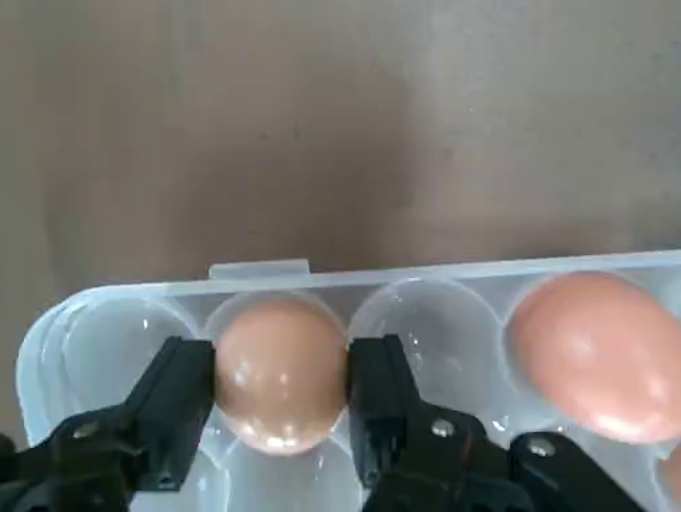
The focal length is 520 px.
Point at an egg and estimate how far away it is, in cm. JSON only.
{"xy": [593, 338], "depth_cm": 13.8}
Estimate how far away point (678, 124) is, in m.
0.167
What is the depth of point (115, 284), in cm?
19.6
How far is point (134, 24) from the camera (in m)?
0.178
